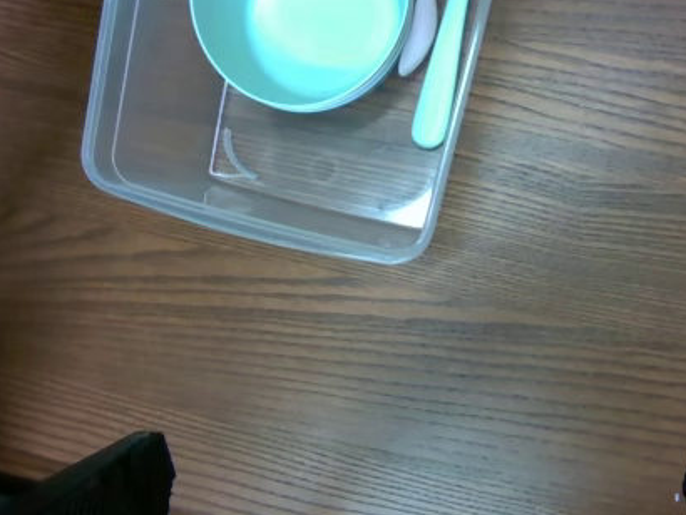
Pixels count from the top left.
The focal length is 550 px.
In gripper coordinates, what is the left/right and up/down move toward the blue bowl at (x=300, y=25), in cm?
left by 7.6, up by 6.7
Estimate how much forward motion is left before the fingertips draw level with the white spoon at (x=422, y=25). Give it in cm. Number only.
29.3
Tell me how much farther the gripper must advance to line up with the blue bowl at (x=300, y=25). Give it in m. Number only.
0.291
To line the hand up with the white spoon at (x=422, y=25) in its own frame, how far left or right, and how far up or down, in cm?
left by 0.1, up by 6.7
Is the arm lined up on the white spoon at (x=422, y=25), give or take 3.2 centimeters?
nope
